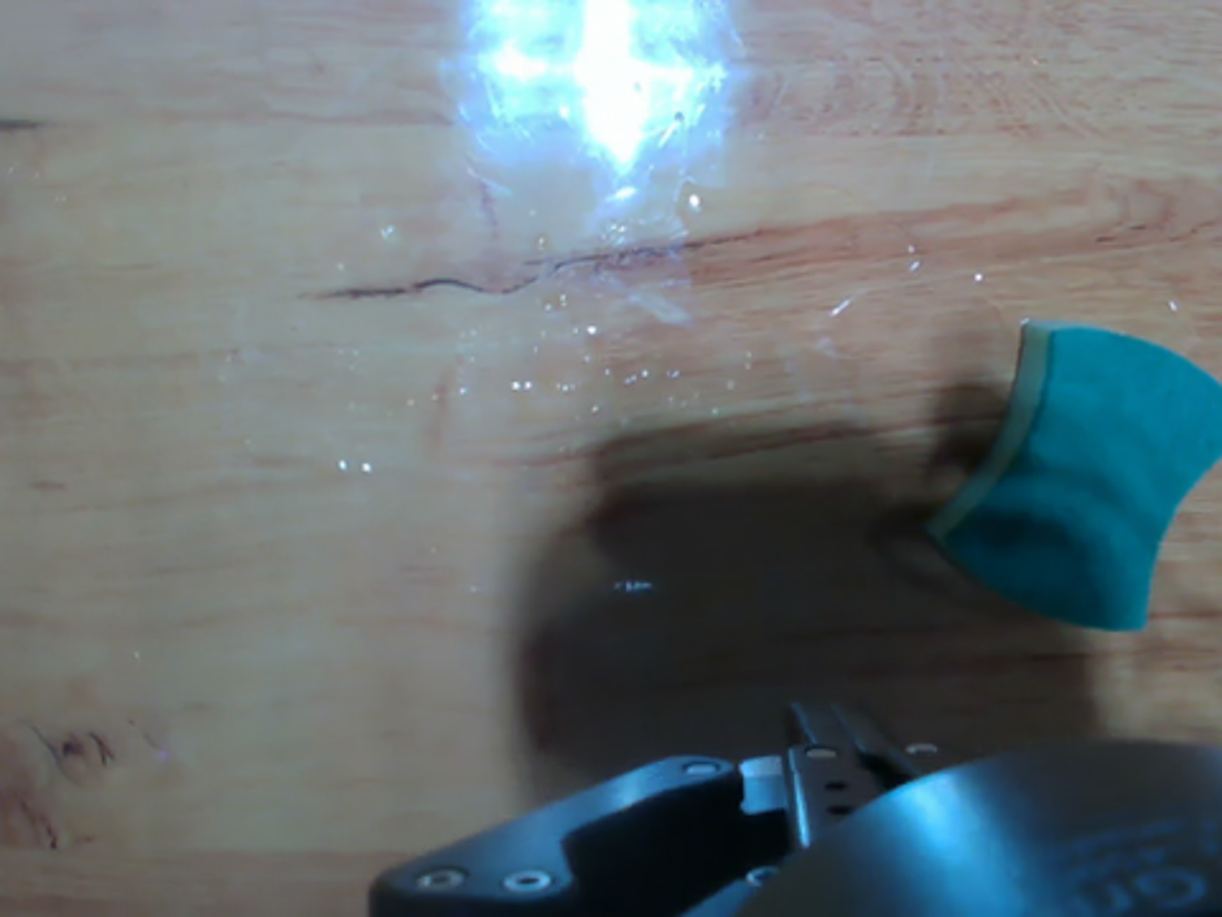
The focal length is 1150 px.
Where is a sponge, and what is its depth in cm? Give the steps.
Pixel: (1121, 424)
Opposite edges: (1023, 605), (1153, 346)
Apparent span = sqrt((1153 - 1023)^2 + (605 - 346)^2) = 290 px
Actual span ≈ 9.9 cm
Distance = focal length * actual span / apparent span = 1150 * 9.9 / 290 = 39.3 cm
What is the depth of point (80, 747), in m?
0.44
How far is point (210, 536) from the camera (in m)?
0.42
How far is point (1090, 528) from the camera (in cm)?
39.8
